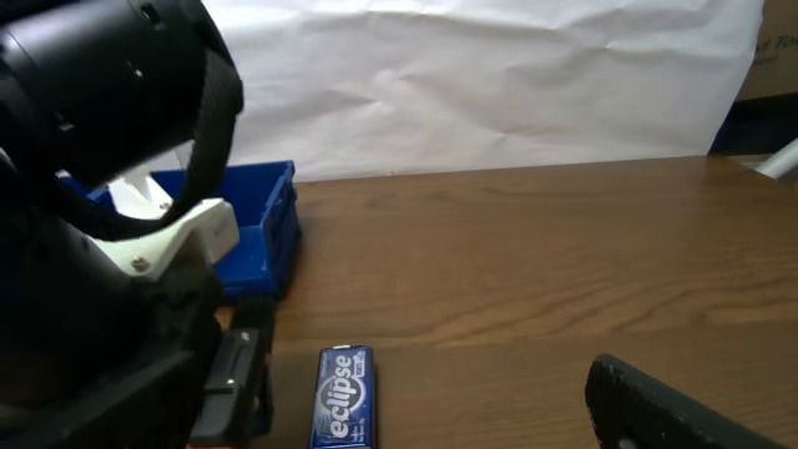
For someone standing in front of the camera and facing it, is the blue box at pixel (269, 228) to their right or left?
right
Suppose you stand behind the camera facing the same way. Which shoulder, right or left, is the blue box at pixel (269, 228) closer to?
left
